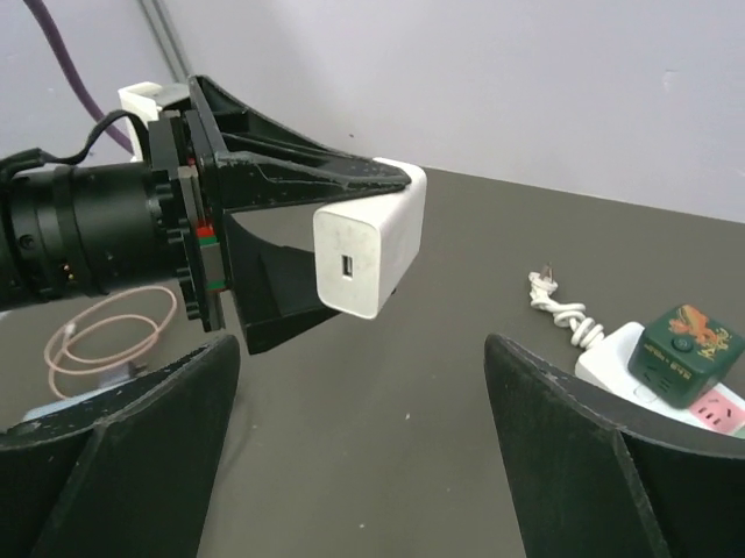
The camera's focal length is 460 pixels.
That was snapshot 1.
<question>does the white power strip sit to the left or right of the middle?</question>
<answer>right</answer>
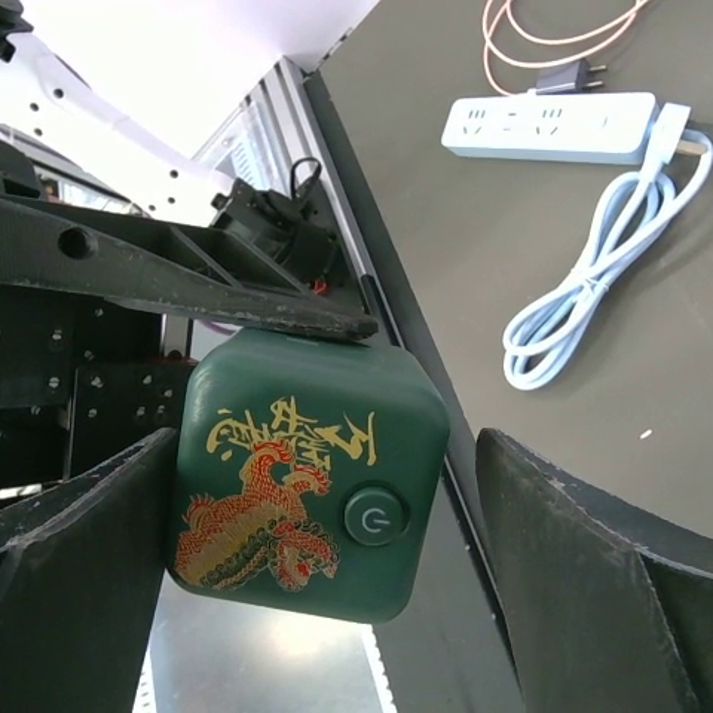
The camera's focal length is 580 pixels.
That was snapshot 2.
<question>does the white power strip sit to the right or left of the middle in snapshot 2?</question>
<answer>right</answer>
